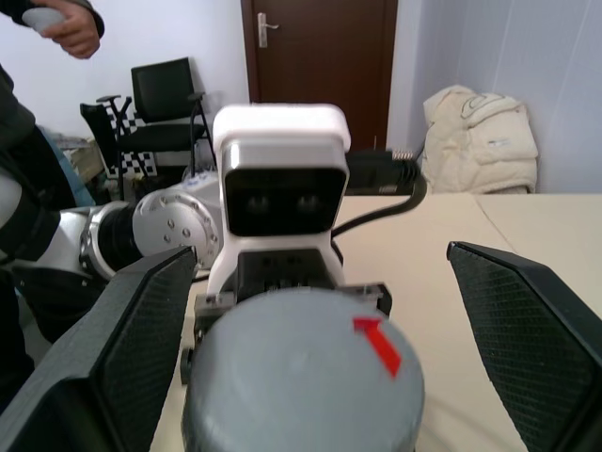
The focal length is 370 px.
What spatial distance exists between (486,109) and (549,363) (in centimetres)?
120.5

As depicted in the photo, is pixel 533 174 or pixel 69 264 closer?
pixel 69 264

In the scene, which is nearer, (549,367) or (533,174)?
(549,367)

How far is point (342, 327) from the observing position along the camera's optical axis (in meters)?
0.085

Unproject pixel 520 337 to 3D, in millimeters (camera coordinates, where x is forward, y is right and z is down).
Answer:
(72, 44, 22)

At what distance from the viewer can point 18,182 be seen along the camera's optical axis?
277mm

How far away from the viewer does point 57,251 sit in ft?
0.952

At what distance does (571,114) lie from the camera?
0.912 m

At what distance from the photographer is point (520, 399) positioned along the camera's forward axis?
73mm

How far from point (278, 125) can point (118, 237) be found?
20.4cm

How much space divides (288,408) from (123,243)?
0.247 metres

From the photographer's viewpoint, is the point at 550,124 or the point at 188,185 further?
the point at 550,124

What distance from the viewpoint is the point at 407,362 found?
80 millimetres

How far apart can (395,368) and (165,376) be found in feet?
0.155

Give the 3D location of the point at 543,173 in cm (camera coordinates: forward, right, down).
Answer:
(101.7, 67.5, -14.2)

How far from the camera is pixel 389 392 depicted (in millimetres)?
72

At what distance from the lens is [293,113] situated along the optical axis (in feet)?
0.420

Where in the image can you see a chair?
(165,90)
